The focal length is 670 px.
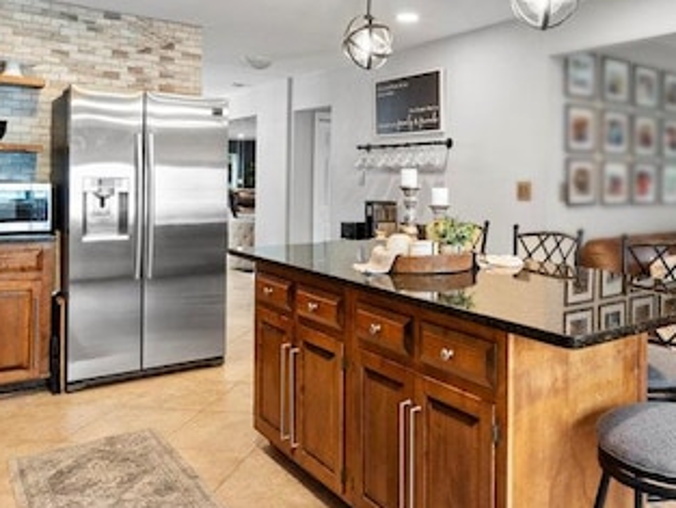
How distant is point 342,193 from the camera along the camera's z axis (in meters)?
7.00

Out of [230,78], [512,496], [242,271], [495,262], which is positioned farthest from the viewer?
[242,271]

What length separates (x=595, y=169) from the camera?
191 inches

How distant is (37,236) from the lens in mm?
4451

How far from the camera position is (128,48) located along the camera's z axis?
17.1 feet

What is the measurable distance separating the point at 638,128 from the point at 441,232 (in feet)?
10.6

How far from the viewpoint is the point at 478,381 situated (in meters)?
1.89

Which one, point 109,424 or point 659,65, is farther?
point 659,65

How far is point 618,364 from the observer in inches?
80.3

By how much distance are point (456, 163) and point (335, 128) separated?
6.61ft

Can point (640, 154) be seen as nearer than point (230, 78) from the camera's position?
Yes

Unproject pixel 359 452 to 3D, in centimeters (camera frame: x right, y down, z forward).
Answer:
(10, 71, 253)

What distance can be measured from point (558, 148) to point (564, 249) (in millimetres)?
753

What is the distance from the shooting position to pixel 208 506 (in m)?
2.95

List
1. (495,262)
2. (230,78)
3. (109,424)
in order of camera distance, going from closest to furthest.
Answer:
(495,262) → (109,424) → (230,78)

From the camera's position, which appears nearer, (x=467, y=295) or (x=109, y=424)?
(x=467, y=295)

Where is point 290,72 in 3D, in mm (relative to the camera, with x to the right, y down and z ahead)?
(-508, -2063, 7560)

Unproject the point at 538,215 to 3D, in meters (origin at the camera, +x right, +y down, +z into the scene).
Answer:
(1.48, -0.28, 4.72)

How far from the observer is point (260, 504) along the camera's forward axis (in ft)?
9.63

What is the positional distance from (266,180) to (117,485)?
575 cm

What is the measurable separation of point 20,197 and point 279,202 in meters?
4.01

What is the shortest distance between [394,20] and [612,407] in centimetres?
380

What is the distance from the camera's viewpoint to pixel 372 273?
2588 millimetres
